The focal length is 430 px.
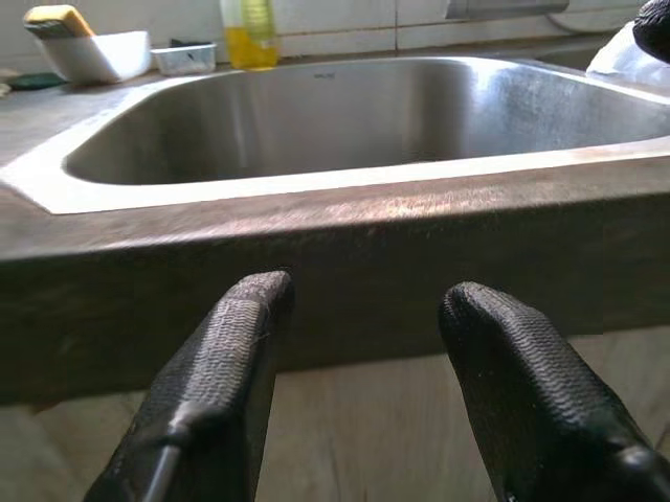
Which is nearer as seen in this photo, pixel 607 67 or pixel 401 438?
pixel 401 438

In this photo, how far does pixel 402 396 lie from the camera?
0.804 feet

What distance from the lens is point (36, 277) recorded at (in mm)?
161

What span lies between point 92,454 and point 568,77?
50.4cm

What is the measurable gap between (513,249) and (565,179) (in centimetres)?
4.3

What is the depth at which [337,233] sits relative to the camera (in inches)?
6.39

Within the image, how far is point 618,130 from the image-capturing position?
36.2cm

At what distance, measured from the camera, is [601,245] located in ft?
0.58

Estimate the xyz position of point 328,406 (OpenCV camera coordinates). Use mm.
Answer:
(-6, 87, 245)

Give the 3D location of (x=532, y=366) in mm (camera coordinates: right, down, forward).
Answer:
(30, 18, 68)

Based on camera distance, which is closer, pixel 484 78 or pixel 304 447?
pixel 304 447

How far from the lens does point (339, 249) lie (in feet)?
0.54

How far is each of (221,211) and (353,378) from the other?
0.11 meters

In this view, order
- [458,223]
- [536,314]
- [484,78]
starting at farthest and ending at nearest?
[484,78] → [458,223] → [536,314]

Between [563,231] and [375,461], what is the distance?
0.644ft

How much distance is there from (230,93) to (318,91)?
124 millimetres

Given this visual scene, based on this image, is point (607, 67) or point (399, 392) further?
point (607, 67)

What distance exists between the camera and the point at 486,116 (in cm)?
55.6

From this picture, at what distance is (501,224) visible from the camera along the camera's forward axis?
0.17m

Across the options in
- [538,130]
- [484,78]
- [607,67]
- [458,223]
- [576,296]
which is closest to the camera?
[458,223]

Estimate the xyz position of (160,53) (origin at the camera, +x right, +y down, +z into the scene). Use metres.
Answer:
(-0.235, -0.263, 0.561)

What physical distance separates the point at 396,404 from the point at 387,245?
0.12m

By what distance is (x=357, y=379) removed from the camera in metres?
0.23
